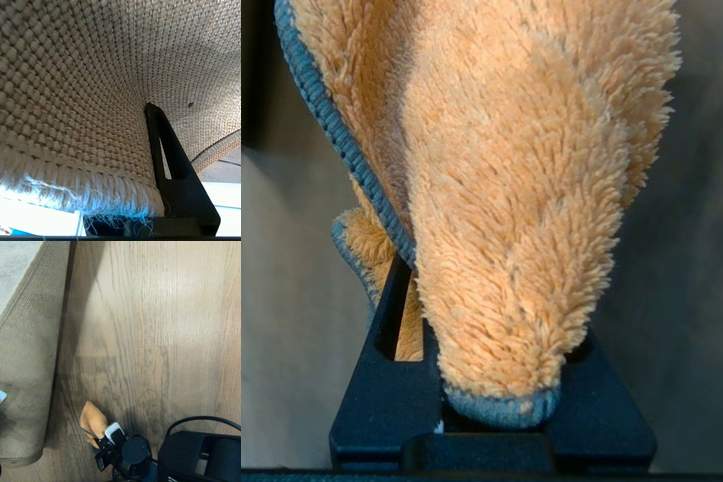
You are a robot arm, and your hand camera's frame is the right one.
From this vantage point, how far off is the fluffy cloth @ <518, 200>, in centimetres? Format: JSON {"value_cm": 6.6}
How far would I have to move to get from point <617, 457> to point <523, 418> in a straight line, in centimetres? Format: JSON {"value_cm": 1.5}
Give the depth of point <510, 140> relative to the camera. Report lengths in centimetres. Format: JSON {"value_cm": 6.5}
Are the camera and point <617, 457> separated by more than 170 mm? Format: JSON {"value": false}
